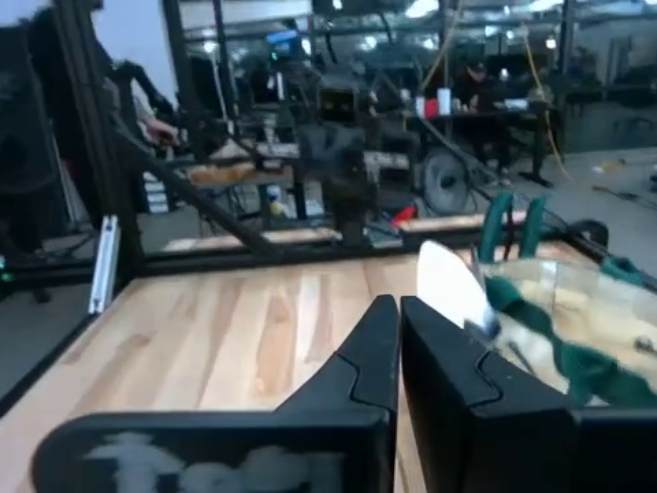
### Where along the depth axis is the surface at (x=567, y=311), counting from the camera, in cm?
32.2 cm

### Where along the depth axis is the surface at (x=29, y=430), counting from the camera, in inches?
16.7 in

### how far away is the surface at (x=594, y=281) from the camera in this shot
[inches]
11.9 in

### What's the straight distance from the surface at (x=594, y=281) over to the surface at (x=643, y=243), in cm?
301.1 cm

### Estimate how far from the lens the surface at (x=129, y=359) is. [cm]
52.1 cm

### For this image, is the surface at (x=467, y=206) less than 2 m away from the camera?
No

